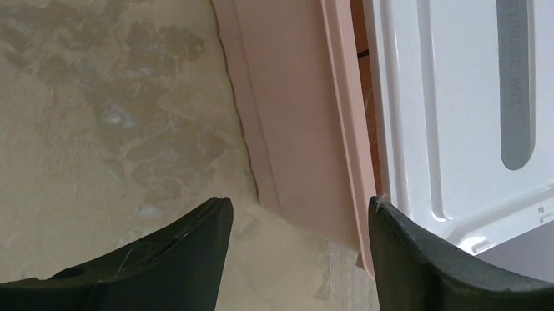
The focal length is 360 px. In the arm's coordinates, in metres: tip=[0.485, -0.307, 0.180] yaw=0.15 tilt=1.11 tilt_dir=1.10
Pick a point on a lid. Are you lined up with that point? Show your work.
Lid: pixel (482, 9)
Spot straight below the gripper: (131, 176)
Offset right in the image ≈ 0.133 m
Offset up in the image ≈ 0.110 m
Image right, in the arm's axes = (cos(yaw), sin(yaw)) = (cos(0.15), sin(0.15)) = (0.989, 0.149)
Image up, in the arm's axes = (-sin(yaw), cos(yaw)) = (-0.149, 0.989)
Move = offset right × image right + offset up × image up = 0.133 × (0.989, 0.149) + 0.110 × (-0.149, 0.989) = (0.115, 0.129) m
Target = tip + move = (0.485, -0.307) + (0.115, 0.129) = (0.600, -0.178) m
Distance to move = √(0.115² + 0.129²) = 0.173 m
Lined up (within 0.02 m)? 0.173 ≥ 0.02, so no
